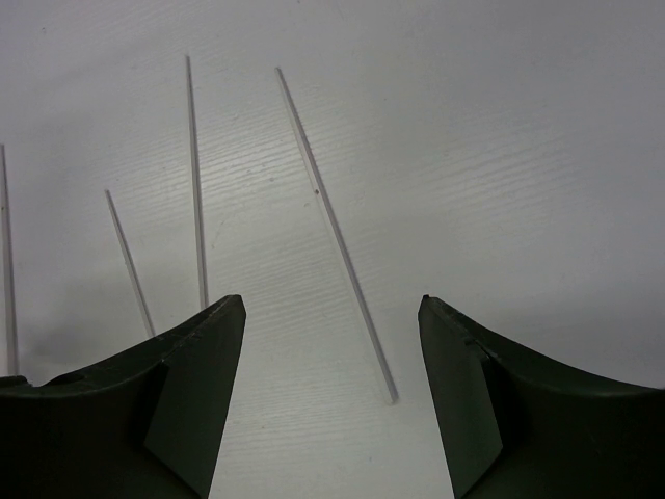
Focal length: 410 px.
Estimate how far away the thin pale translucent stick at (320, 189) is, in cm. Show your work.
True size: about 23.0 cm
Endpoints: (280, 69), (393, 402)
Size in pixels = sqrt((393 - 280)^2 + (402 - 69)^2) = 352 px
Depth = focal length * true size / size in pixels = 410 * 23.0 / 352 = 26.8 cm
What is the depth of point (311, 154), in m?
0.266
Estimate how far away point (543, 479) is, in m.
0.064
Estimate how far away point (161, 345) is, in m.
0.095
